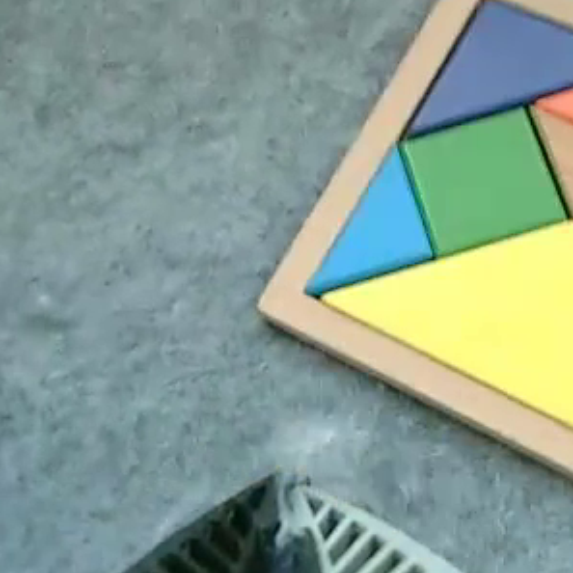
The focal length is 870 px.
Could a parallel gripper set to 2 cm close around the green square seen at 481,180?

no

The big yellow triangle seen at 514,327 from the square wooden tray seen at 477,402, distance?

2.1 cm

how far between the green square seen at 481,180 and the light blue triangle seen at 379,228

3.0 cm

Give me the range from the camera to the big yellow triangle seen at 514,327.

21.8 cm

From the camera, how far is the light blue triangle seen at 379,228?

23.1 cm

